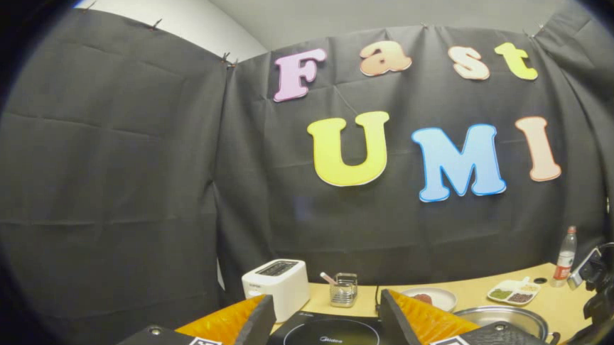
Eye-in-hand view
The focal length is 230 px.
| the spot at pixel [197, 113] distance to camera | 109.6 cm |
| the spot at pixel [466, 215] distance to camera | 70.3 cm |
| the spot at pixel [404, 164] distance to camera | 83.0 cm |
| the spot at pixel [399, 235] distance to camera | 78.9 cm |
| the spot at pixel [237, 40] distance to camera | 186.4 cm |
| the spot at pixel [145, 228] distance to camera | 72.5 cm |
